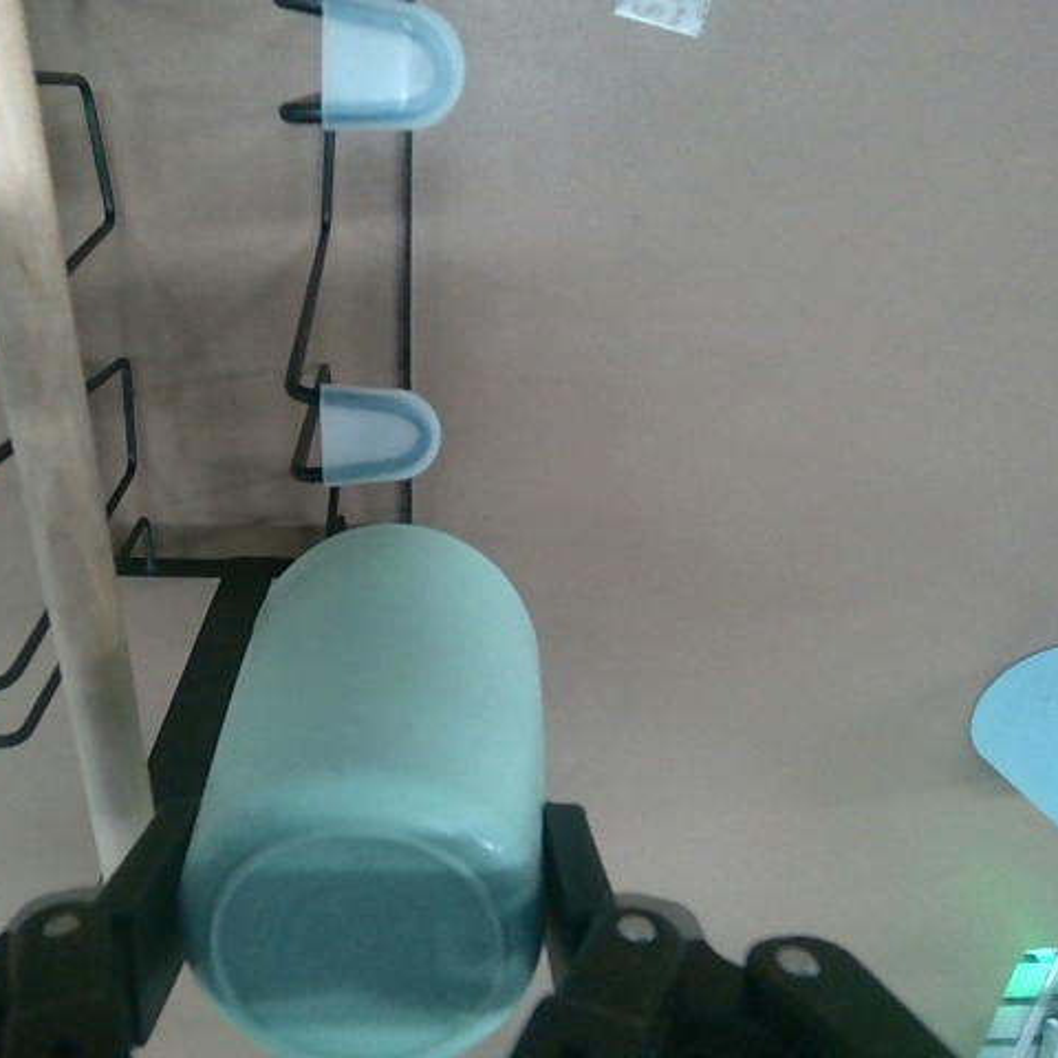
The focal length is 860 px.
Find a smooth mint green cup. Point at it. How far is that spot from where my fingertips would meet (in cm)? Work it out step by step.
Where the fingertips would meet: pixel (379, 842), depth: about 16.4 cm
Smooth mint green cup: pixel (364, 805), depth: about 12.5 cm
Ahead = object depth - fingertip depth = 12.5 - 16.4 = -3.9 cm
Right of the fingertips: about 0.1 cm
Down from the fingertips: about -2.0 cm
Distance = sqrt(ahead^2 + right^2 + down^2) = sqrt((-3.9)^2 + 0.1^2 + (-2.0)^2) = 4.4 cm
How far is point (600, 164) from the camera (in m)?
0.290
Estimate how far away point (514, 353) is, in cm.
31.8
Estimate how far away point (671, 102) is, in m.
0.282
